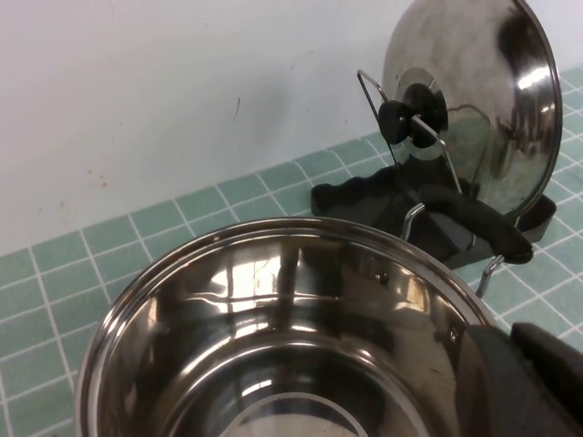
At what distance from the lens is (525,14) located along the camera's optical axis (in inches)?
15.31

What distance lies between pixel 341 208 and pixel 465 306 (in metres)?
0.26

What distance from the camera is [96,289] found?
1.642ft

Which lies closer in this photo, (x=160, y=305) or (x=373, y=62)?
(x=160, y=305)

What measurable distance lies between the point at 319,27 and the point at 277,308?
301 millimetres

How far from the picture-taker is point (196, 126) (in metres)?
0.55

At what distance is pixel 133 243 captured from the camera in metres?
0.55

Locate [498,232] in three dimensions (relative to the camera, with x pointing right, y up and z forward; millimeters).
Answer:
(125, -4, 329)

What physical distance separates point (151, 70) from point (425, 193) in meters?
0.28

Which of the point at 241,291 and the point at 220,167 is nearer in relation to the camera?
the point at 241,291

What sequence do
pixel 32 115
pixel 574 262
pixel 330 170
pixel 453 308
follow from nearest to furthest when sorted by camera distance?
pixel 453 308
pixel 32 115
pixel 574 262
pixel 330 170

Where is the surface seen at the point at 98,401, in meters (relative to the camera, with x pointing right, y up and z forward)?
(-0.099, -0.093, 0.291)

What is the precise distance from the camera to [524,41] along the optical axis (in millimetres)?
390

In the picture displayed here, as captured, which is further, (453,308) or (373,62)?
(373,62)

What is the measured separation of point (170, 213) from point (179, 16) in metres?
0.20

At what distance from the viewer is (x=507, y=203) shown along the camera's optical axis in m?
0.44

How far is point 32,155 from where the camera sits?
0.49m

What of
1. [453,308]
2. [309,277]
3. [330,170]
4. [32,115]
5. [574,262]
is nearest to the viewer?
[453,308]

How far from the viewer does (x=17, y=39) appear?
0.43 m

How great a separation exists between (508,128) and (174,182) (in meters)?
0.33

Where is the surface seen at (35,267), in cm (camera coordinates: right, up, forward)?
(-23.7, -3.9, 52.0)

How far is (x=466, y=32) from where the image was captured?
41.8cm

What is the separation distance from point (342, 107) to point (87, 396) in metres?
0.45
